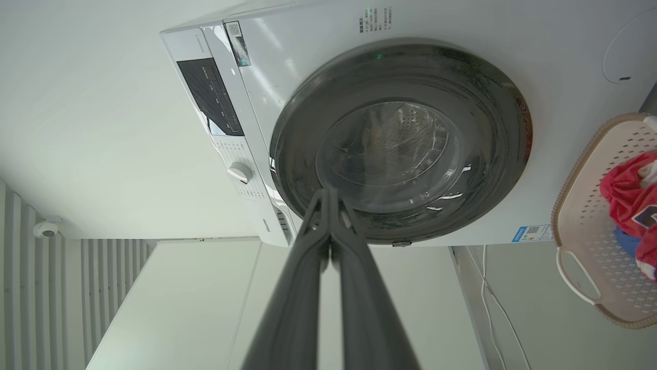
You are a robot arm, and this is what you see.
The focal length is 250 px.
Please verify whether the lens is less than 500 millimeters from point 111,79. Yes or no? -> no
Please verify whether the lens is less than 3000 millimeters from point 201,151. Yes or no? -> yes
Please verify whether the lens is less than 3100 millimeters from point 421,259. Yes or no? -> yes
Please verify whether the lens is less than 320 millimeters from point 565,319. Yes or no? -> no
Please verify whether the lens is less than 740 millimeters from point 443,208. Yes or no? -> yes
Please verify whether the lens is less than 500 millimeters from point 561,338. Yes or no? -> no
